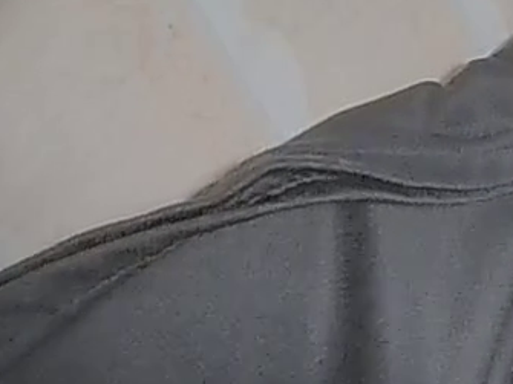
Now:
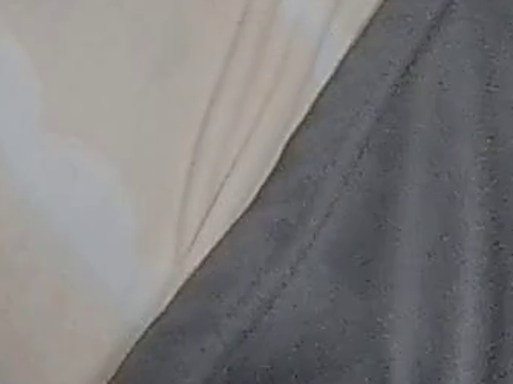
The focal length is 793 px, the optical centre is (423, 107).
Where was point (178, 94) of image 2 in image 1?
out of view
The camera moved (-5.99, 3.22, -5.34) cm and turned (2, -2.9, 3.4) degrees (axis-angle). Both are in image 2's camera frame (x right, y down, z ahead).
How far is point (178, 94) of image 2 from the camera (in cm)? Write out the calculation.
In image 1: out of view, so can't triangulate
Depth ≈ 15.6 cm
